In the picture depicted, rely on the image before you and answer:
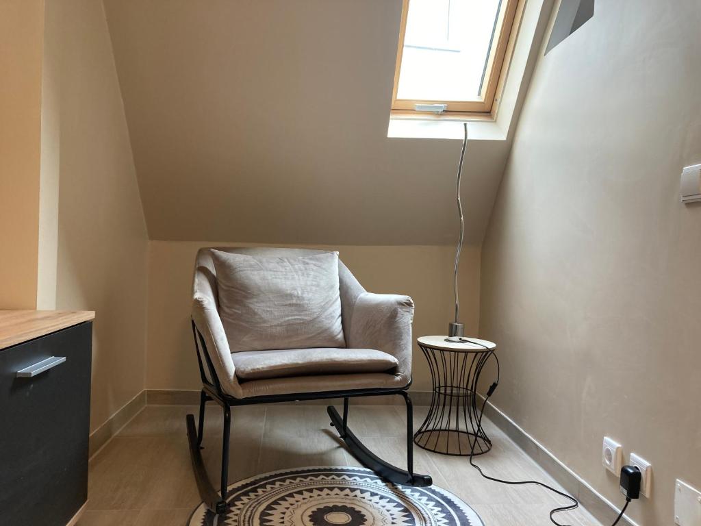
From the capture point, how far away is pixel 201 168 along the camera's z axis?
2.79 m

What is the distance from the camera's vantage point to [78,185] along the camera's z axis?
207 centimetres

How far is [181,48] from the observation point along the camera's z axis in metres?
2.38

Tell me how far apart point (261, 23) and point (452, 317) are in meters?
1.81

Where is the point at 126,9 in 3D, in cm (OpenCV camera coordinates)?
(-86, -98, 226)

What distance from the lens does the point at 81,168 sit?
2098 mm

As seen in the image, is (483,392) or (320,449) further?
(483,392)

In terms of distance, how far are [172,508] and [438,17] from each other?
2335mm

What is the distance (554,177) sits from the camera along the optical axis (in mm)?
2314

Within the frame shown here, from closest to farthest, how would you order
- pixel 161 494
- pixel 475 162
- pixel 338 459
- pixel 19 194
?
pixel 19 194 < pixel 161 494 < pixel 338 459 < pixel 475 162

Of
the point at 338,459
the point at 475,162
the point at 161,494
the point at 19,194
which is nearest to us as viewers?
the point at 19,194

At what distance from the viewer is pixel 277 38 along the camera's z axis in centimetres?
238

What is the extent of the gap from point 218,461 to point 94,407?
1.72 feet

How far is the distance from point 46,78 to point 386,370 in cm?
140

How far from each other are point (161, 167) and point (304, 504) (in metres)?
1.68

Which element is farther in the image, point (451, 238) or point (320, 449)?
point (451, 238)

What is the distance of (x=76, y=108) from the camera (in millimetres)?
2016

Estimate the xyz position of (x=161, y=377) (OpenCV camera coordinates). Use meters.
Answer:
(-1.00, 0.60, 3.10)

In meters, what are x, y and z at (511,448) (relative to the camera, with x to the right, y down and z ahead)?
(0.69, 0.80, 2.52)

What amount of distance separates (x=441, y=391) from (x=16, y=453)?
7.85 feet

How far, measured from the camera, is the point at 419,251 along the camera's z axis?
3252 mm

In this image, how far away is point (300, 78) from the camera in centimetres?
250
